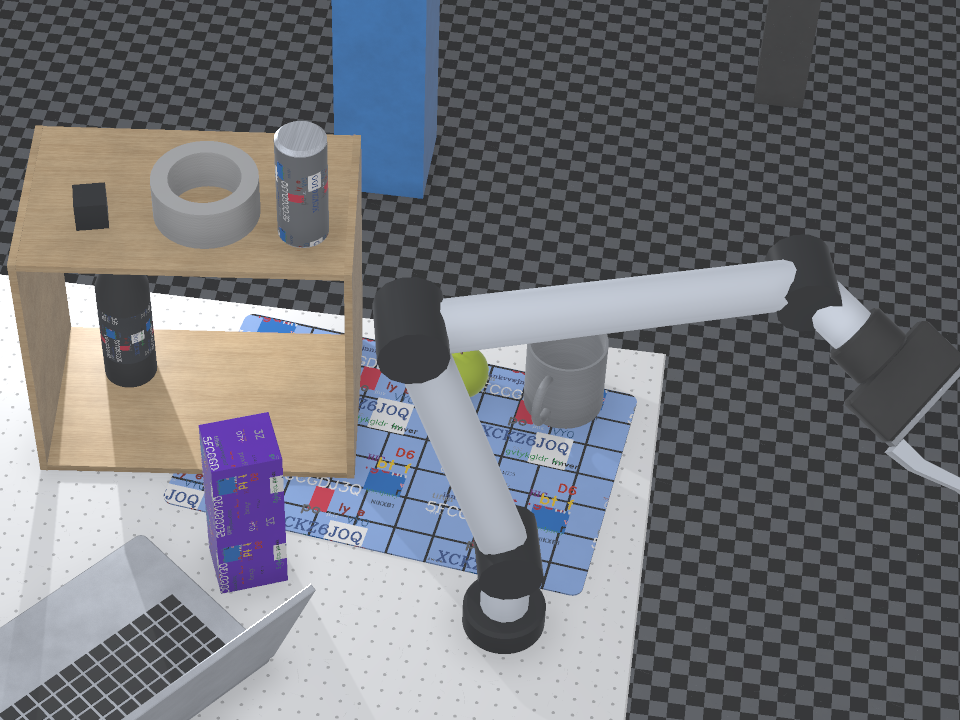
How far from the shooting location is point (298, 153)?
7.655 ft

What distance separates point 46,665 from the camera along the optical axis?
244.9 cm

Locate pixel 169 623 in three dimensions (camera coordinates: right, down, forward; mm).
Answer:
(-326, 277, 2489)

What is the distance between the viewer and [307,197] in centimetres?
237.5

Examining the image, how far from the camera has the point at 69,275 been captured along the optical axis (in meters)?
3.932

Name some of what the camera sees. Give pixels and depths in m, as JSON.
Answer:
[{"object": "mug", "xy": [565, 380], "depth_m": 2.644}, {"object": "cube", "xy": [90, 206], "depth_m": 2.416}]

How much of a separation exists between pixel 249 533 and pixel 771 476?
4.588 ft

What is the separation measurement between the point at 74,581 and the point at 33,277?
32.6 centimetres

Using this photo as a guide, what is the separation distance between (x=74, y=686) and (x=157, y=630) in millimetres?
107

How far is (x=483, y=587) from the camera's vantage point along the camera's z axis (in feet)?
7.908

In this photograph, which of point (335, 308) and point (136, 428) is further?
point (335, 308)

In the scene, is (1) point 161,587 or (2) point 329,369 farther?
(2) point 329,369

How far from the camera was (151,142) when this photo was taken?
99.72 inches

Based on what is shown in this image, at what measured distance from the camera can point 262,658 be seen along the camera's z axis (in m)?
2.431

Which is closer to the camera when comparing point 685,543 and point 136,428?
point 136,428

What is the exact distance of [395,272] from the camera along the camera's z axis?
12.995 feet

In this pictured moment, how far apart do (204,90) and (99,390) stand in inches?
64.28

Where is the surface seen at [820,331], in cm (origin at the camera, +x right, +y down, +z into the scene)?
(34.3, -2.9, 238.7)
